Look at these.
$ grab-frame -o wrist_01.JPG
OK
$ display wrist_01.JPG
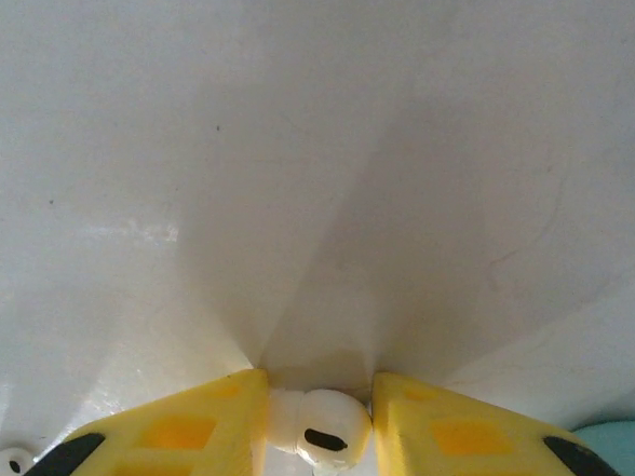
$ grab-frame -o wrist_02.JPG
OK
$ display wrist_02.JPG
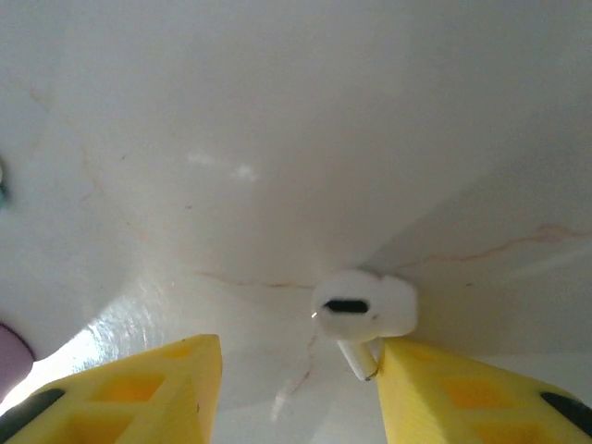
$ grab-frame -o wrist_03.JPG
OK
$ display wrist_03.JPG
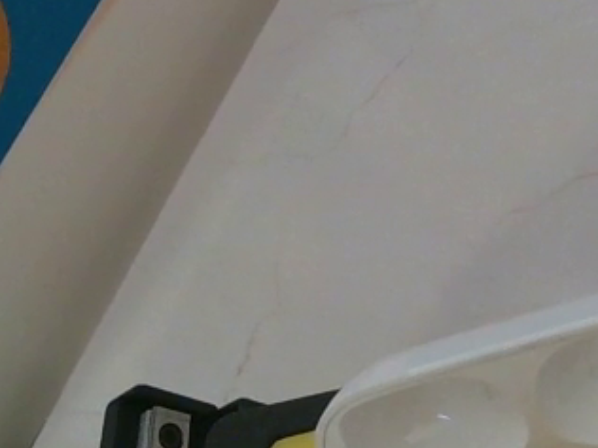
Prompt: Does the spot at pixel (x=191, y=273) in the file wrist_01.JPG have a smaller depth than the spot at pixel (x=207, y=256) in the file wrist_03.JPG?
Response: Yes.

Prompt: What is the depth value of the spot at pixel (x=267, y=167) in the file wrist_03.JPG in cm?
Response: 67.0 centimeters.

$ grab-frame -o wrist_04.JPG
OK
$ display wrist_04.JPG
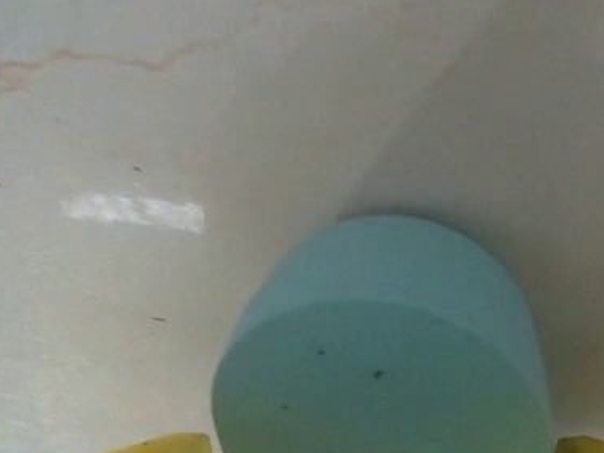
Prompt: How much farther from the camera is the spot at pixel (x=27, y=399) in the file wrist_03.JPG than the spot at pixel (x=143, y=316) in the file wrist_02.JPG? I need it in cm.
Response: 64.5 centimeters.

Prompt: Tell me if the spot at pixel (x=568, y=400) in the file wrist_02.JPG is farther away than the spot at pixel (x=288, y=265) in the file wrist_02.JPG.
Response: No.

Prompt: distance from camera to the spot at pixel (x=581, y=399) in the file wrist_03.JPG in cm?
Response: 8.8 centimeters.

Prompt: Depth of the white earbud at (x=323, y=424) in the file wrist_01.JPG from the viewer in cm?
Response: 8.6 centimeters.

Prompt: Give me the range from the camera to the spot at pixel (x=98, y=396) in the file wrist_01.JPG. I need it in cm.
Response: 9.7 centimeters.

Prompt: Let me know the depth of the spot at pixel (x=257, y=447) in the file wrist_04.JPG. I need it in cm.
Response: 7.9 centimeters.

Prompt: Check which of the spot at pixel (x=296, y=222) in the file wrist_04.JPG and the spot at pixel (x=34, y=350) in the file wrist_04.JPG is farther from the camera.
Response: The spot at pixel (x=34, y=350) in the file wrist_04.JPG.

